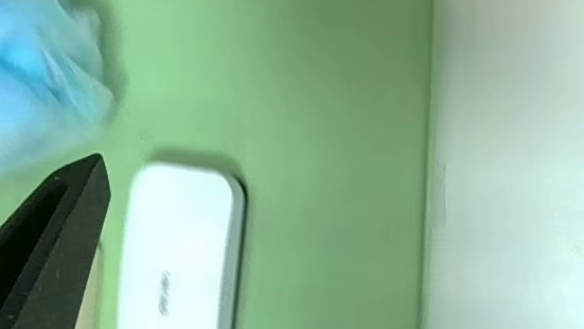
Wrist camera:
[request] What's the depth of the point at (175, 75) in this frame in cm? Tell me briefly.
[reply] Approximately 39.0 cm.
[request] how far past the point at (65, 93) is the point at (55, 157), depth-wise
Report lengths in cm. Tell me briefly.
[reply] Around 6.2 cm, I think.
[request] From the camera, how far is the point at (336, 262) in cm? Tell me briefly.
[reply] Roughly 35.2 cm.
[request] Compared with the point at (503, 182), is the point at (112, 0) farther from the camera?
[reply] Yes.
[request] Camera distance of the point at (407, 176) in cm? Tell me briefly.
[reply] Roughly 34.1 cm.
